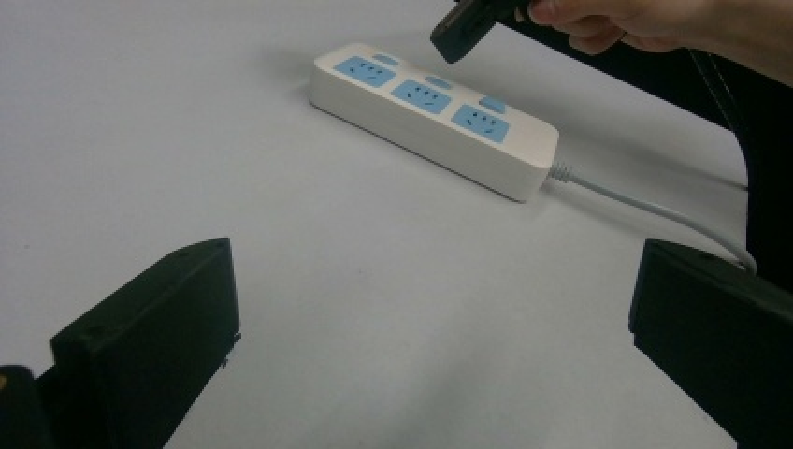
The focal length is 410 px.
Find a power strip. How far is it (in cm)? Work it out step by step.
Position in the image: (455, 126)
Edge pixels: (315, 59), (549, 169)
Span in pixels = sqrt((549 - 315)^2 + (169 - 59)^2) = 259 px
Real span ≈ 16.5 cm
Distance = focal length * real span / span in pixels = 410 * 16.5 / 259 = 26.1 cm
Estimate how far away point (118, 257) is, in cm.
16.0
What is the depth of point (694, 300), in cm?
7.3
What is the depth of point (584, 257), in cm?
23.6
